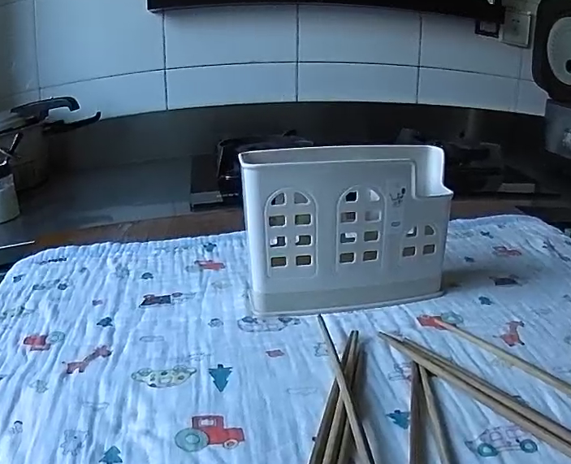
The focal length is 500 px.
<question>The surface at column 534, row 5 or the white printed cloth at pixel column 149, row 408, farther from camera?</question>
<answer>surface at column 534, row 5</answer>
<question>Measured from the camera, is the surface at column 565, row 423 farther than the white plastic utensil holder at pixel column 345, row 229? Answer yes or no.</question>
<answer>no</answer>
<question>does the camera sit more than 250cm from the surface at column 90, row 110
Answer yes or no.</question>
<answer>no</answer>
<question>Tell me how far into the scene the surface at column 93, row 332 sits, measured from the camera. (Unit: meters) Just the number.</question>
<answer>0.445</answer>
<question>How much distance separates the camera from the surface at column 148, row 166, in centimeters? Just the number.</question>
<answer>116.4</answer>
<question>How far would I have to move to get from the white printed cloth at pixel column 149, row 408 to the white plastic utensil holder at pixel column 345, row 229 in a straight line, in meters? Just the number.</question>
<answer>0.224</answer>
